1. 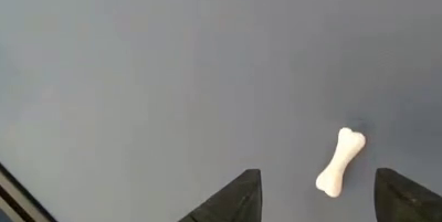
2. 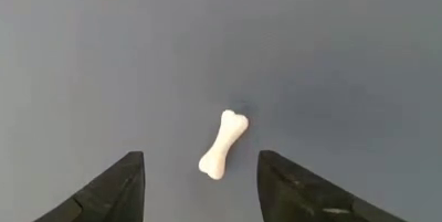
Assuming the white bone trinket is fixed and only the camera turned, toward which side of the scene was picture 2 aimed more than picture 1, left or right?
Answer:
right
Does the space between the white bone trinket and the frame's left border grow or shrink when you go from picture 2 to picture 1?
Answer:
grow
